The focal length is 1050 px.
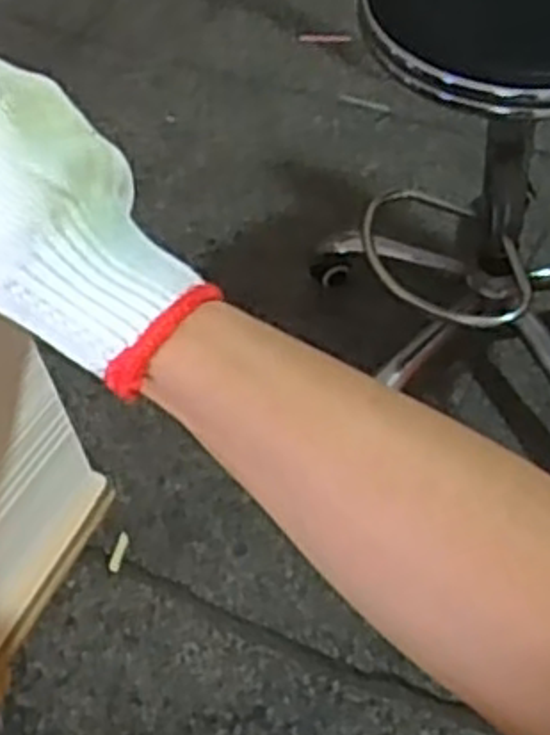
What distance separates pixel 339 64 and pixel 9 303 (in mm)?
1686

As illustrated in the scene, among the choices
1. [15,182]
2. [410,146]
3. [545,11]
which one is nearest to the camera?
[15,182]

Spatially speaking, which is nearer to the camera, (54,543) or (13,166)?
(13,166)

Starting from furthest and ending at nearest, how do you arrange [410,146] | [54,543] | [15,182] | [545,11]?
[410,146]
[545,11]
[54,543]
[15,182]

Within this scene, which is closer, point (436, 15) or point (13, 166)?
point (13, 166)

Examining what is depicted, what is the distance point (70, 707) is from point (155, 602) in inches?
6.44

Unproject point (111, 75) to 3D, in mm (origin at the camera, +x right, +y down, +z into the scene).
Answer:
(-307, -550, 1966)

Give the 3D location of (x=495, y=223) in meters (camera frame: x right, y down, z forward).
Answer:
(0.287, -0.188, 1.348)

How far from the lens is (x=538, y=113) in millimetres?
1097

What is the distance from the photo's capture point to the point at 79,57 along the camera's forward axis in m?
1.977

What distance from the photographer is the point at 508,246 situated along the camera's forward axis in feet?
4.405

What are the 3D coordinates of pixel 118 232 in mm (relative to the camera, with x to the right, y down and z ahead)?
(-52, -45, 351)

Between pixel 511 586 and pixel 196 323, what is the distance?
13.0 centimetres

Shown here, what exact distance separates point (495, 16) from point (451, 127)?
536 millimetres

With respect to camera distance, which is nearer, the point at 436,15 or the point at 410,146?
the point at 436,15

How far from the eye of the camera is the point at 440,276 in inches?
59.23

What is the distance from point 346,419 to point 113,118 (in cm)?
159.7

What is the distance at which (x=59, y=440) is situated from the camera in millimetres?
513

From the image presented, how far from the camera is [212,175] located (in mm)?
1824

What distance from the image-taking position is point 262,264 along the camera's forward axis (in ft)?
5.534

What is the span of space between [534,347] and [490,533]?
111.3 centimetres

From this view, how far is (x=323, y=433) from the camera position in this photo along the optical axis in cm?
33.8

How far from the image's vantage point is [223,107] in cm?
192.9
